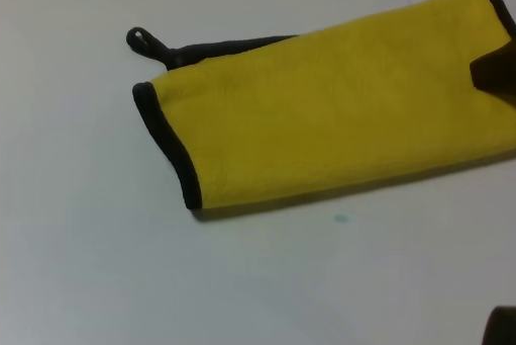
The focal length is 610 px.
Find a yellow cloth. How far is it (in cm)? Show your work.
Position in the image: (367, 99)
Edge pixels: (188, 151), (469, 74)
Size in the image = √((469 - 188)² + (151 - 74)²) = 291 px
Physical size ≈ 19.1 cm
Depth = focal length · physical size / size in the image = 610 · 19.1 / 291 = 40.0 cm
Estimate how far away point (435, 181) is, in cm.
40.7
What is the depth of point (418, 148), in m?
0.382
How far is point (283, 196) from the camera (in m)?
0.389
